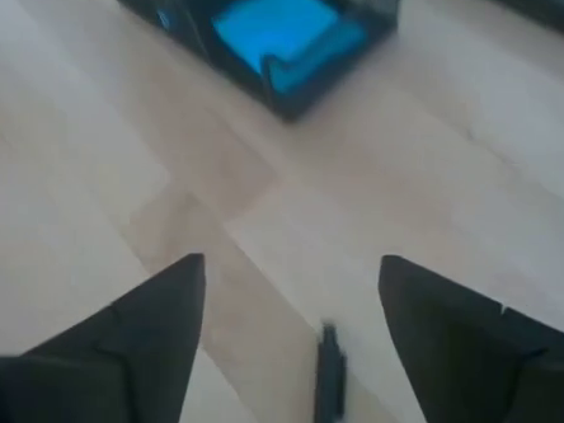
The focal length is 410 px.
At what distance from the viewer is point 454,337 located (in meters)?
0.076

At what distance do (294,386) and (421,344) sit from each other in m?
0.125

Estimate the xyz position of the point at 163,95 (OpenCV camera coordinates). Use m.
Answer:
(-0.083, -0.081, 0.283)

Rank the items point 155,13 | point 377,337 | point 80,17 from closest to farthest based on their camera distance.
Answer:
point 377,337, point 155,13, point 80,17

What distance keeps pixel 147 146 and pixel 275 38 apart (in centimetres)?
11.1

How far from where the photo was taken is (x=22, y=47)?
1.054 ft

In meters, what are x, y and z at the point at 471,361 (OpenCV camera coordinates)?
(0.032, 0.025, 0.071)

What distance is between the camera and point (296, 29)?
277 millimetres

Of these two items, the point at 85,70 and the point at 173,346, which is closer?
the point at 173,346

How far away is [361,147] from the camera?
248mm

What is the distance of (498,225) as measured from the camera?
0.718 ft

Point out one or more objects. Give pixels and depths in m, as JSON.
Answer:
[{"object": "slim black pen", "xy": [329, 375], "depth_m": 0.192}]

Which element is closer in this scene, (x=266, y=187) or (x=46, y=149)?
(x=266, y=187)

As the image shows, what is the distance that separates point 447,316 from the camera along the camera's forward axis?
7.7 centimetres

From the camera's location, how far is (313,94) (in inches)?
10.16

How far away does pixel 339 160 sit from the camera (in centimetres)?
24.6

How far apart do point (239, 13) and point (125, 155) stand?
0.125 meters

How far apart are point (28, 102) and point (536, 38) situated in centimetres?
35.1
